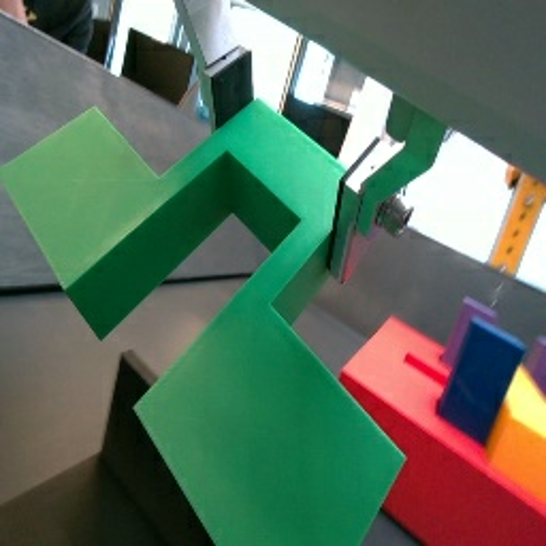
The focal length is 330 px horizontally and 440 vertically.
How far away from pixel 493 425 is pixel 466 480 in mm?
41

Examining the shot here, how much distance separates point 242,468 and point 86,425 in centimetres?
14.1

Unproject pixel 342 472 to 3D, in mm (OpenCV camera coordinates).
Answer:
(19, 37, 82)

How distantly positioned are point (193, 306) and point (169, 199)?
254mm

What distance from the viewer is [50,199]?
4.74 inches

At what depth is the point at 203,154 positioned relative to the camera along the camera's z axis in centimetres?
13.1

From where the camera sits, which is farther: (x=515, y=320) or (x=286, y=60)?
(x=286, y=60)

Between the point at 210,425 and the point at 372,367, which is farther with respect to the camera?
the point at 372,367

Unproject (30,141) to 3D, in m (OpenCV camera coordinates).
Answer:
(-0.209, -0.087, 0.291)

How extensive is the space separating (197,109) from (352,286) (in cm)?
226.4

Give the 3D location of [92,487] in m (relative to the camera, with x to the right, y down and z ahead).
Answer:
(-0.078, 0.072, 0.147)

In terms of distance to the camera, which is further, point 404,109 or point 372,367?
point 372,367

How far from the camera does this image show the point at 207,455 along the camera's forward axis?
83 mm

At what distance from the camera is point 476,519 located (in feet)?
0.637

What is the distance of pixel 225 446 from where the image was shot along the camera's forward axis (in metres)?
0.084

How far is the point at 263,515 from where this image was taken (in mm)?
78

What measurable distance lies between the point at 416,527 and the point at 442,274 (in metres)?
0.334

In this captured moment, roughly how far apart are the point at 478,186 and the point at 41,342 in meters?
0.602

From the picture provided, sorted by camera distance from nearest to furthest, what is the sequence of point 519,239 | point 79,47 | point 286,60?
point 519,239 < point 79,47 < point 286,60

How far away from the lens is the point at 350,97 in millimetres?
3250

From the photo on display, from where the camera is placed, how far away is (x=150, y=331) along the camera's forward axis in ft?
0.947

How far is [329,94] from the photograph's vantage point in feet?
10.954

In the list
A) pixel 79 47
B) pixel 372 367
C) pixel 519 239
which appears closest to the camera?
pixel 372 367
